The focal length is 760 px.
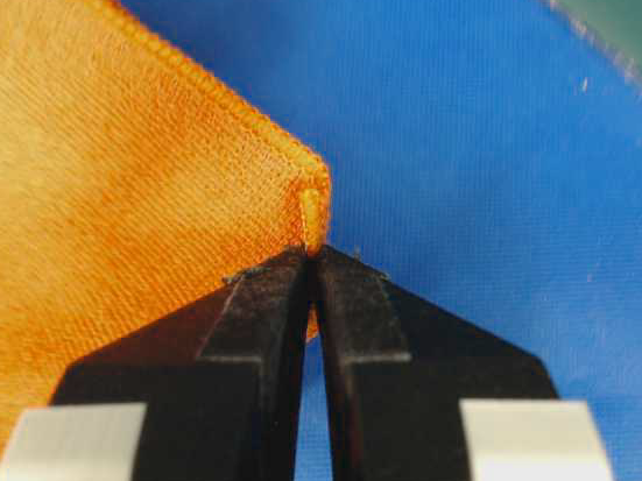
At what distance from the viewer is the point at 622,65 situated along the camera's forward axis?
0.232m

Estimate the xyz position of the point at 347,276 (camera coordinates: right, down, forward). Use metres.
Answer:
(0.005, 0.006, 0.130)

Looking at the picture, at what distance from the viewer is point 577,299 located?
221mm

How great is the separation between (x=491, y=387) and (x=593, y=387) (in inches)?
5.82

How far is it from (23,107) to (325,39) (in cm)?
9.5

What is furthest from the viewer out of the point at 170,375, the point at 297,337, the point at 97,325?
the point at 97,325

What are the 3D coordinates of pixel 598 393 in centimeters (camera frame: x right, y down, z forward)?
(7.8, 4.3, 21.4)

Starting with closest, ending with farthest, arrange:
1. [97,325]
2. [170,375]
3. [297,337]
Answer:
1. [170,375]
2. [297,337]
3. [97,325]

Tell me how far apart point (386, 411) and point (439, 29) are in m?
0.185

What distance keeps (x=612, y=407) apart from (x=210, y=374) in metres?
0.162

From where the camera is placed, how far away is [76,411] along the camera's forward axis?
79 millimetres

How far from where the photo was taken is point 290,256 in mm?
148

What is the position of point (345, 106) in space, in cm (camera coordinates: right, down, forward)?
(0.8, -4.2, 24.0)

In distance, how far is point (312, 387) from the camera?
0.220m

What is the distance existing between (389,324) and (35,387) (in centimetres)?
13.8

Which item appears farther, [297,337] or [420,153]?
[420,153]

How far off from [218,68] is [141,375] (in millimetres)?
178

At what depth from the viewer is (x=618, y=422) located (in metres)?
0.212

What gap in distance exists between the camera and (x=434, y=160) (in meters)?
0.234

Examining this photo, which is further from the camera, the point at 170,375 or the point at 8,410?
the point at 8,410

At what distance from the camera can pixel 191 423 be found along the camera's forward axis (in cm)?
7.8

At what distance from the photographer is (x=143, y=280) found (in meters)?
0.202

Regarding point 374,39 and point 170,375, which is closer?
point 170,375
